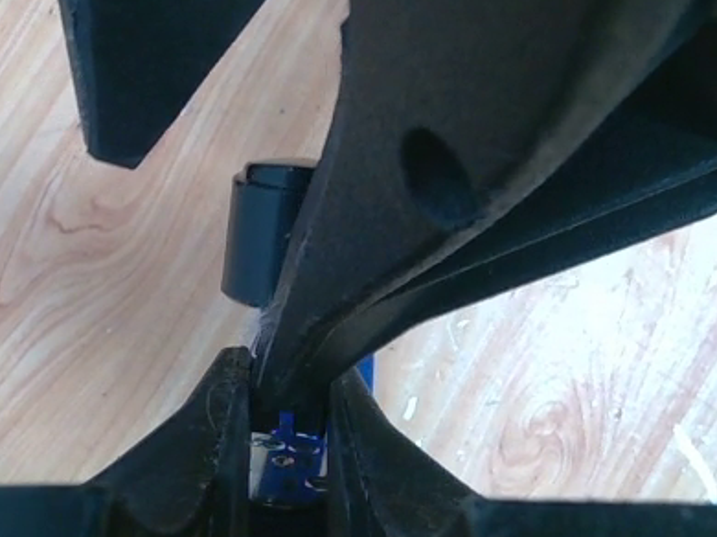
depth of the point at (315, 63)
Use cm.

Approx. 29.6 cm

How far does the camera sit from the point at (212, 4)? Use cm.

Approx. 12.6 cm

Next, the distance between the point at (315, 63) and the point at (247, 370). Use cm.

Approx. 19.4 cm

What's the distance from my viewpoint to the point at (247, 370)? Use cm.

Approx. 13.1 cm

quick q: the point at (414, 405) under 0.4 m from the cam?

Yes

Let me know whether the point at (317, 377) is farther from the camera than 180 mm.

No

